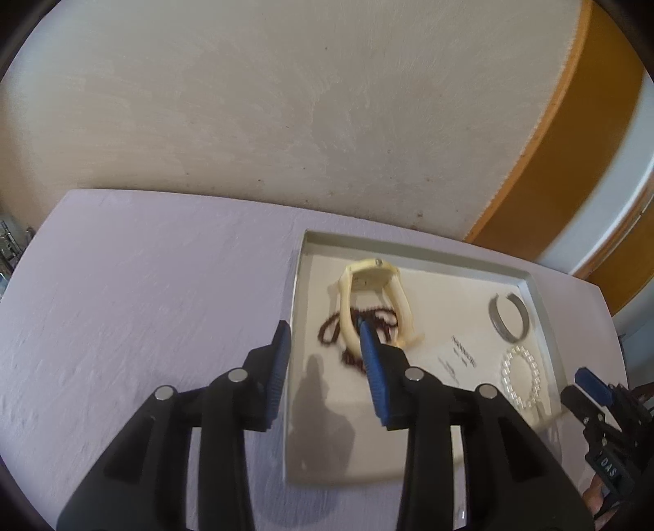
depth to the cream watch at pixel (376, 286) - 21 cm
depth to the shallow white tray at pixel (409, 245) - 23 cm
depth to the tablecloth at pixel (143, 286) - 17 cm
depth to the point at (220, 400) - 6 cm
